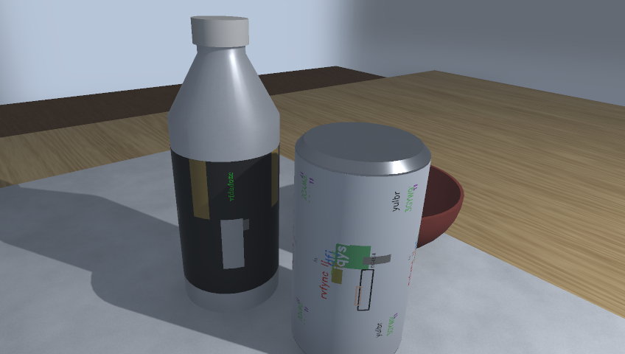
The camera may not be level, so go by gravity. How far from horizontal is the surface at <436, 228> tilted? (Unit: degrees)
76°
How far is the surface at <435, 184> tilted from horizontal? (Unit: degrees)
74°
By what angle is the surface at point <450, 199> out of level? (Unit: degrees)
73°
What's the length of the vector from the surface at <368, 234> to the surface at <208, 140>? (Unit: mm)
95 millimeters
